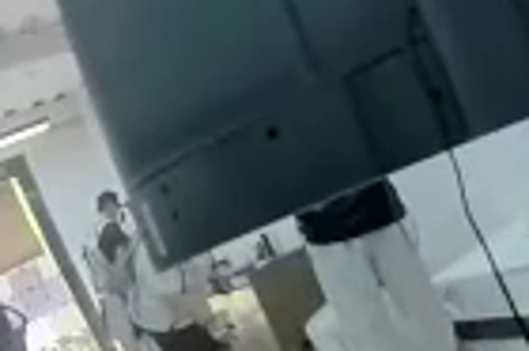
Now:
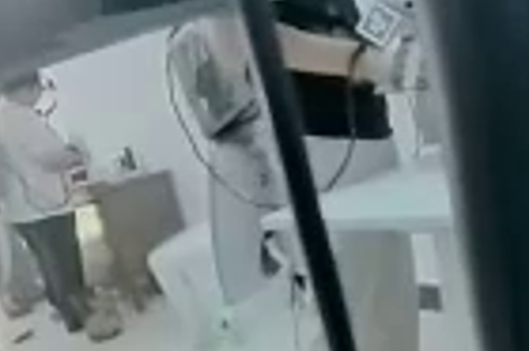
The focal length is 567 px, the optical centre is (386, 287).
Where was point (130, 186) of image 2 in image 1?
[272, 268]
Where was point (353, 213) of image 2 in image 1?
[509, 263]
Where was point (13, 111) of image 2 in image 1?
hidden
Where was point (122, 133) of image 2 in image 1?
hidden
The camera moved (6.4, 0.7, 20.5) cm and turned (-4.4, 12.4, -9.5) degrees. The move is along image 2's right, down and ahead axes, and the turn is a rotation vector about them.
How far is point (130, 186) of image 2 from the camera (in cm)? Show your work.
In image 1: (272, 268)
Lens distortion: too large to triangulate
Estimated depth: about 307.6 cm
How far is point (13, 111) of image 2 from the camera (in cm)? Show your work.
In image 1: hidden, so can't triangulate
Estimated depth: about 302.1 cm
